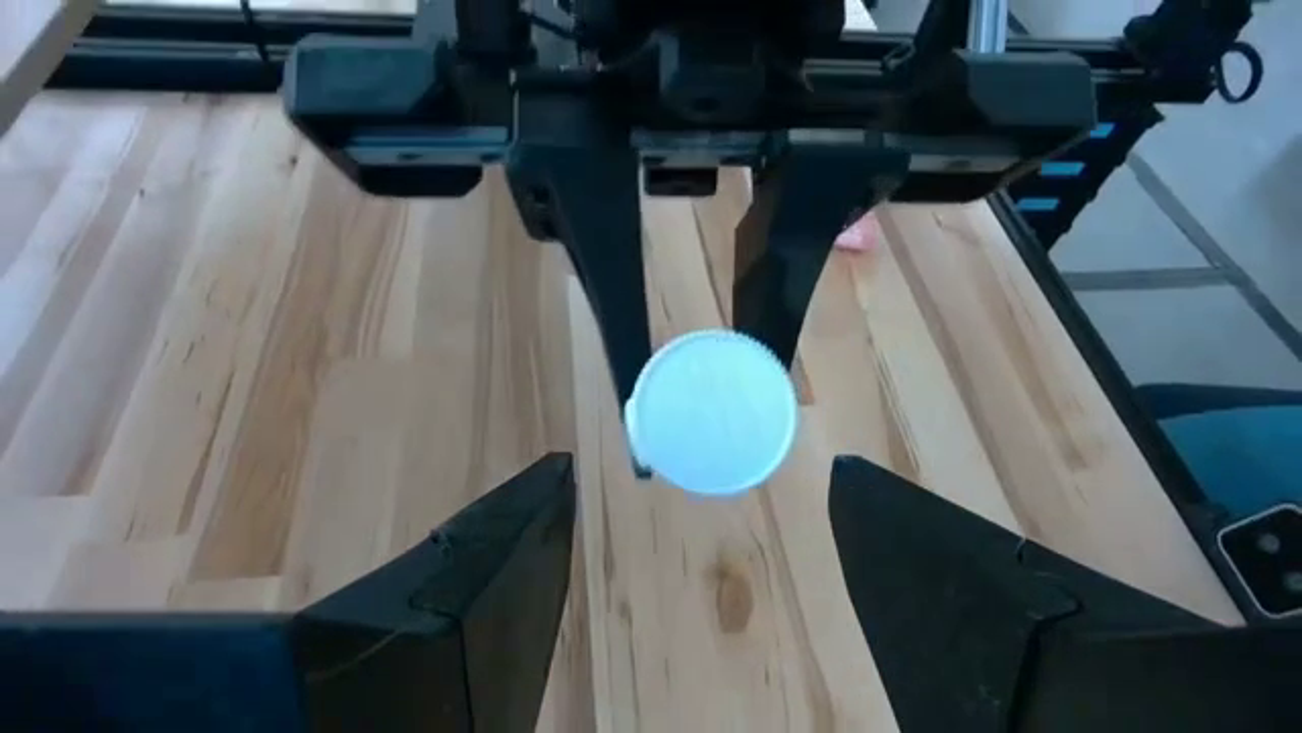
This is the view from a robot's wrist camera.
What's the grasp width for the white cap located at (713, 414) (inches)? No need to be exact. That'd be about 1 in.
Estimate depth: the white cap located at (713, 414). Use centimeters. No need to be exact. It's 11 cm away.
